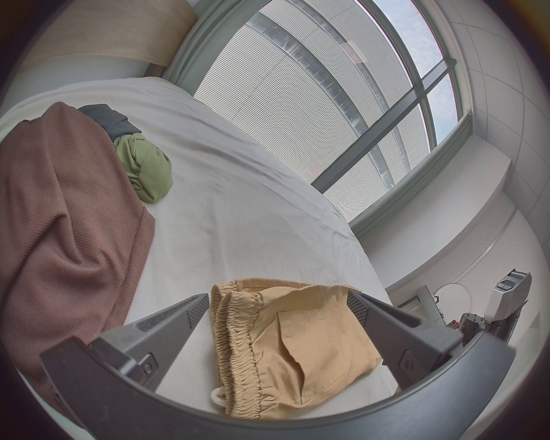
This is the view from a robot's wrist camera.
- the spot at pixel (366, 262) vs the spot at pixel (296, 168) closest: the spot at pixel (366, 262)
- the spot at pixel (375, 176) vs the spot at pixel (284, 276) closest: the spot at pixel (284, 276)
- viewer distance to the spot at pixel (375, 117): 1072 mm
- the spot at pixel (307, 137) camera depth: 1157 mm
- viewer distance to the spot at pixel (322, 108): 993 mm
